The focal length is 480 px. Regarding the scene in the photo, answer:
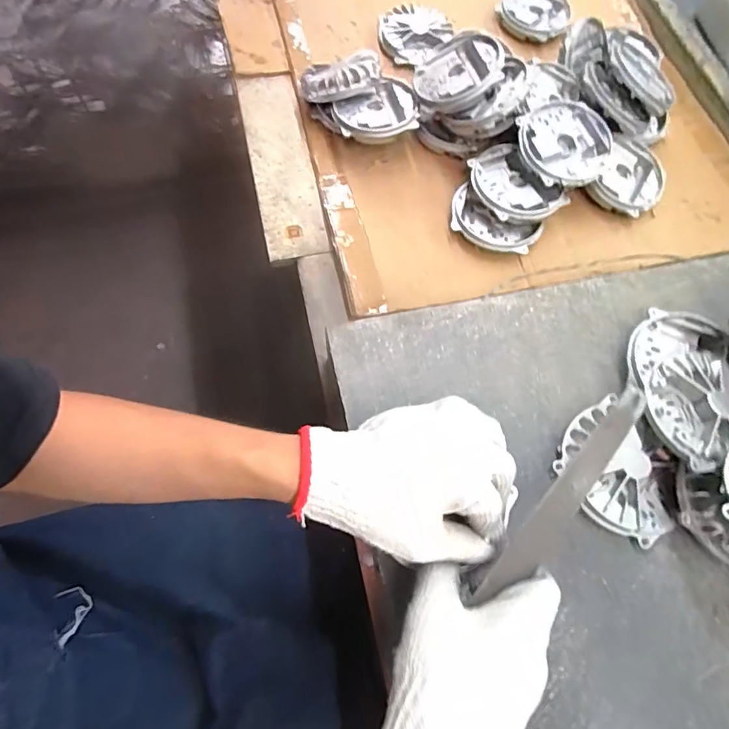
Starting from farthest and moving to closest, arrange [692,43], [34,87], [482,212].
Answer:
[34,87]
[692,43]
[482,212]

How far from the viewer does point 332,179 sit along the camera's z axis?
615 mm

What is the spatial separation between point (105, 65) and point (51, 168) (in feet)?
1.056

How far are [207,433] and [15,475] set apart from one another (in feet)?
0.425

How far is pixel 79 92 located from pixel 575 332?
133.1cm

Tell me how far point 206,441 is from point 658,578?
0.363 meters

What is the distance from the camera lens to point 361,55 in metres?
0.621

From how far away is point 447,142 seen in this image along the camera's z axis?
24.73 inches

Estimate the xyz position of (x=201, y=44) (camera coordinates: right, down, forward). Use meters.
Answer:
(-0.408, -0.801, 1.204)

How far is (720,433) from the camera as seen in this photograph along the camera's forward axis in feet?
1.238

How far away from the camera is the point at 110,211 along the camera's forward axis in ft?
4.622

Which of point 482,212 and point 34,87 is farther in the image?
point 34,87

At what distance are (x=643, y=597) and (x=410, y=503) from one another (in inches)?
8.71

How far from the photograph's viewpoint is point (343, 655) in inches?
19.65

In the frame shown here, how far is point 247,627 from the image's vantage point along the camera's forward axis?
427 mm

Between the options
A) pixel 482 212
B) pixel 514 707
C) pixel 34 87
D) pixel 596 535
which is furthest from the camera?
pixel 34 87

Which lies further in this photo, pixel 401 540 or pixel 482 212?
pixel 482 212

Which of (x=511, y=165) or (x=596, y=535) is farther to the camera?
(x=511, y=165)

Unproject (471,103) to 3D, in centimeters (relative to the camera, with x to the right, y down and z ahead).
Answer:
(12.8, -31.3, 57.6)

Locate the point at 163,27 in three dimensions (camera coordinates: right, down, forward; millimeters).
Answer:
(-497, -834, 1191)

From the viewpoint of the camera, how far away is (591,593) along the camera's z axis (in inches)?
14.81

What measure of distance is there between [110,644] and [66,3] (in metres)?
1.562

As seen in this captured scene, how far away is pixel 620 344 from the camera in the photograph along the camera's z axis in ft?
1.517
